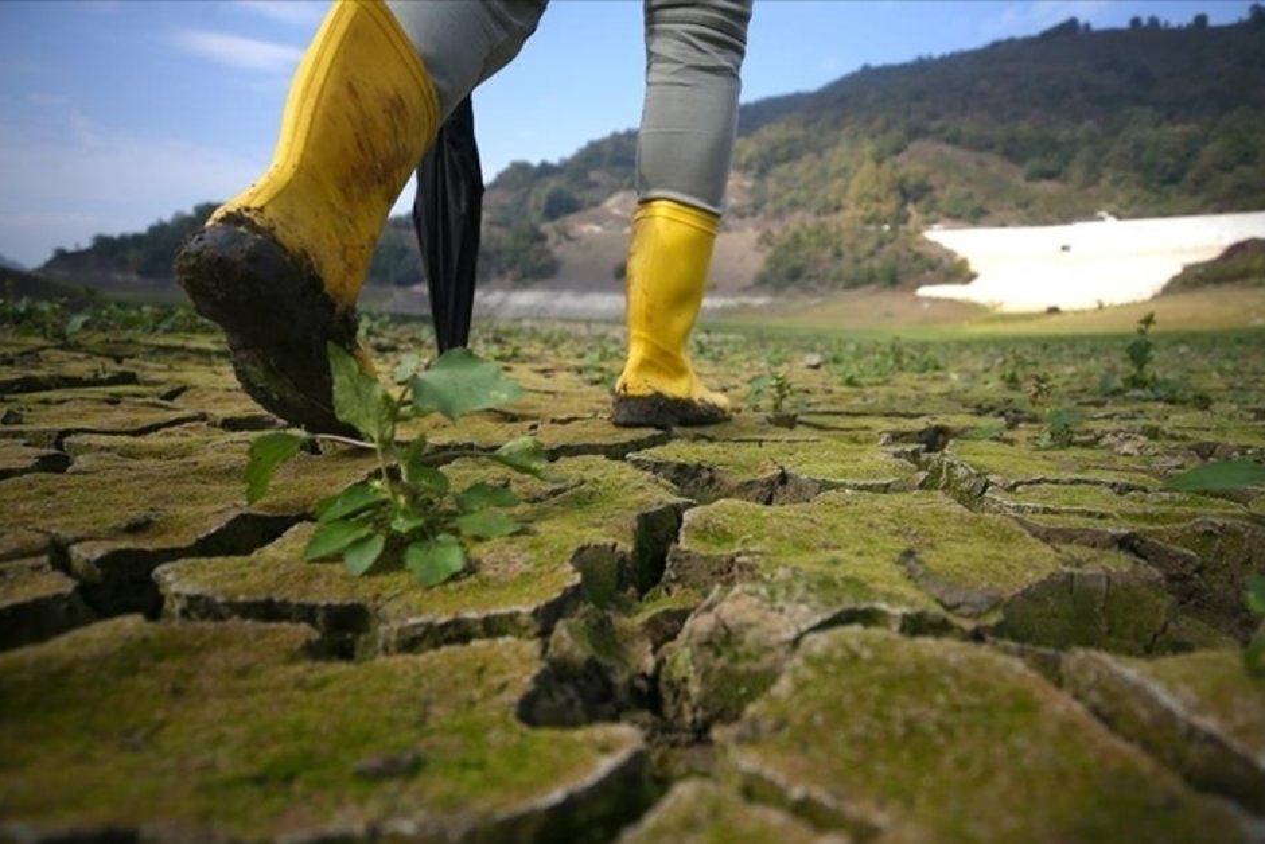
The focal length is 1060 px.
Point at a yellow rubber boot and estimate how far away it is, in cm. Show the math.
Position in the image: (666, 318)
Opposite edges: (661, 426), (670, 201)
Size in the image = √((670 - 661)² + (426 - 201)²) = 225 px
Real size ≈ 27.2 cm
Depth = focal length · real size / size in the image = 1060 · 27.2 / 225 = 128.1 cm
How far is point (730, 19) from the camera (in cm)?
123.4
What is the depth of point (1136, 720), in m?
0.52
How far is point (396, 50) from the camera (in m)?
0.94
